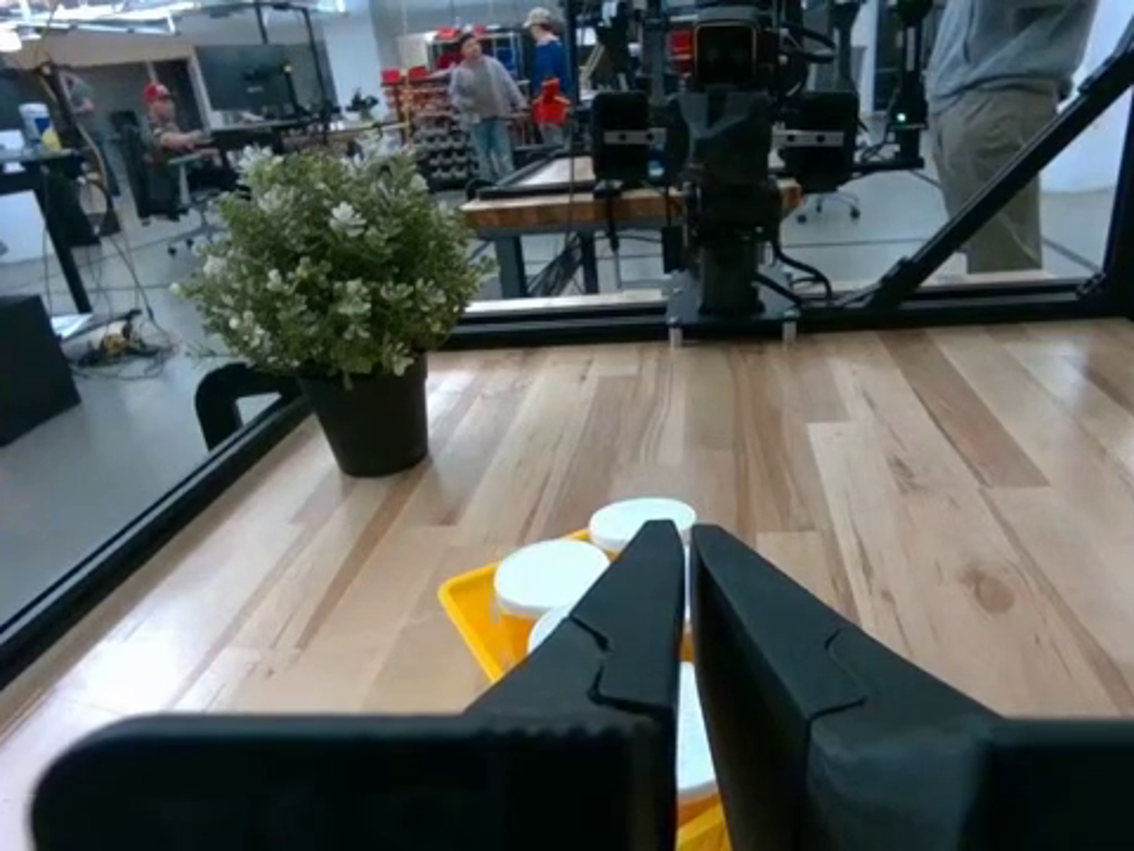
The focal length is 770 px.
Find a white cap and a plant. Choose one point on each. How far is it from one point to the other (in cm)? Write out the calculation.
White cap: pixel (551, 570), depth ≈ 29.9 cm
Plant: pixel (336, 284), depth ≈ 44.6 cm
Difference in the image plane ≈ 19.8 cm
Depth difference = 44.6 - 29.9 = 14.7 cm
Distance = sqrt(difference in the image plane^2 + depth difference^2) = sqrt(19.8^2 + 14.7^2) = 24.7 cm
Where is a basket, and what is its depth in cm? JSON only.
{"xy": [466, 594], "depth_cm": 30.8}
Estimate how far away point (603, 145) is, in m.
0.57
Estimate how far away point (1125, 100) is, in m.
0.65
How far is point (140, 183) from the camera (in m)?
4.25
